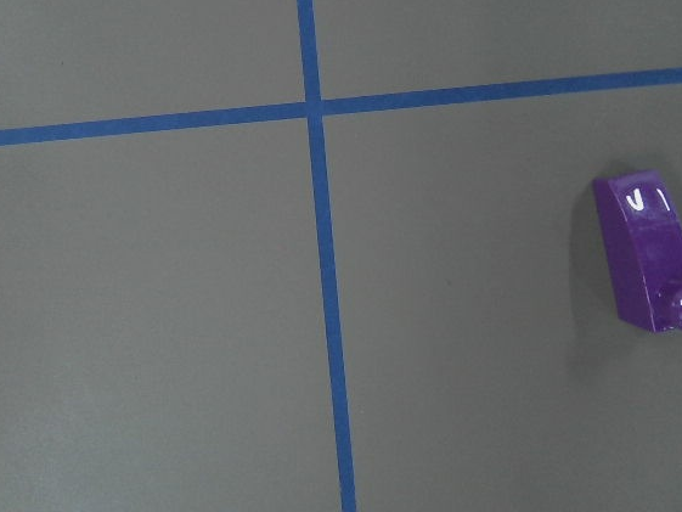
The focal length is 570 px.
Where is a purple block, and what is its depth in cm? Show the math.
Position in the image: (638, 217)
Endpoints: (631, 174), (662, 329)
Apparent size = sqrt((662 - 631)**2 + (329 - 174)**2) = 158 px
Real size ~ 9.4 cm
Distance from the camera = focal length * real size / apparent size = 570 * 9.4 / 158 = 33.9 cm
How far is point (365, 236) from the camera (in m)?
0.372
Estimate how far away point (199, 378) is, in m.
0.379
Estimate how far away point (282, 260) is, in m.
0.373
